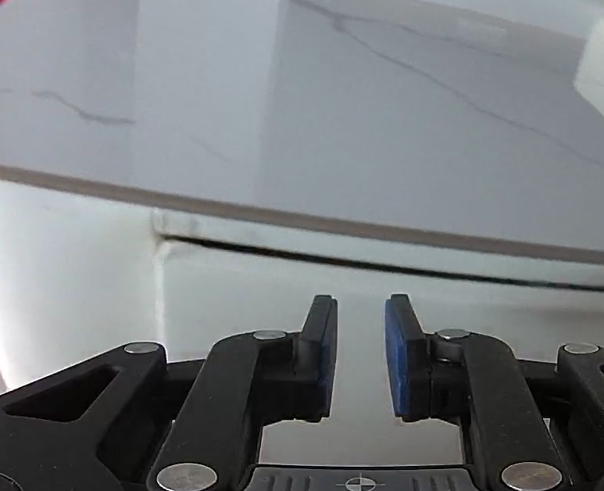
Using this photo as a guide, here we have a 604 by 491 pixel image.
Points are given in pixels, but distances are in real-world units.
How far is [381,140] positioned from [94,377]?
0.642 ft

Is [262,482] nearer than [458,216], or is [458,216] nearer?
[262,482]

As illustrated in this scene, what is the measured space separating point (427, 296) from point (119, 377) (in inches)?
6.21

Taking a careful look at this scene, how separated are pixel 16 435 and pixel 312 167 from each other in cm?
18.0

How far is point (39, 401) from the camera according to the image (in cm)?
7.9

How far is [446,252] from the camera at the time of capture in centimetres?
21.5

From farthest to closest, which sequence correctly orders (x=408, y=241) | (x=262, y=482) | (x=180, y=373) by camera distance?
(x=408, y=241), (x=180, y=373), (x=262, y=482)

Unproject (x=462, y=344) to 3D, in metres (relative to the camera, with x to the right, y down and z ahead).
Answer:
(0.029, 0.019, 0.104)

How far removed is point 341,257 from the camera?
0.220 metres

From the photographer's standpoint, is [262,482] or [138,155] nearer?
[262,482]

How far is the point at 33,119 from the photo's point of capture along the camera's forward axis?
0.740 ft

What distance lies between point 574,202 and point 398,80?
0.391ft

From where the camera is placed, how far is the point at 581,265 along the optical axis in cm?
21.1

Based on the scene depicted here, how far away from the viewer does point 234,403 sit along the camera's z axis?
0.265ft

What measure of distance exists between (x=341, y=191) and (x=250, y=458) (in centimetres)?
16.1

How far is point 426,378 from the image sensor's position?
106mm

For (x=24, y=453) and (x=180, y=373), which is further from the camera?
(x=180, y=373)

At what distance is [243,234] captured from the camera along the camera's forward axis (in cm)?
21.4

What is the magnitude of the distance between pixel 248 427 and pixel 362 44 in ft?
0.993

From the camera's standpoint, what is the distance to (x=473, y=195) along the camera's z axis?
23.6cm

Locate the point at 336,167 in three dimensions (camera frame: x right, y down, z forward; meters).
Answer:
(0.014, -0.032, 0.236)

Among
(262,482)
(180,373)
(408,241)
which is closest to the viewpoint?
(262,482)

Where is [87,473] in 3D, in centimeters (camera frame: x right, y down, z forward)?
(-2.6, 2.7, 6.2)
